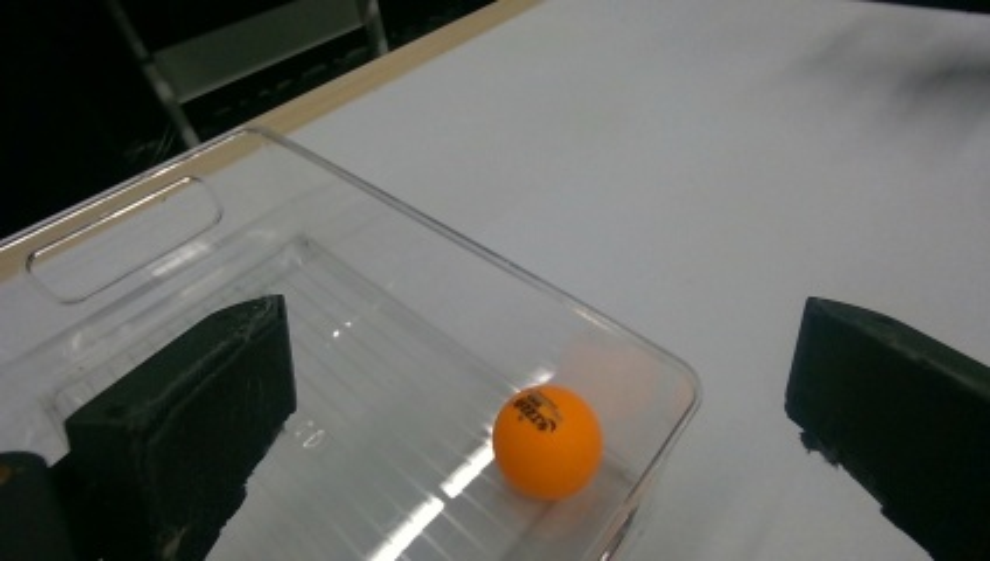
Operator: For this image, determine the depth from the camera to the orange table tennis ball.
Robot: 17.4 cm
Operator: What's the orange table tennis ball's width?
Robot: 3.8 cm
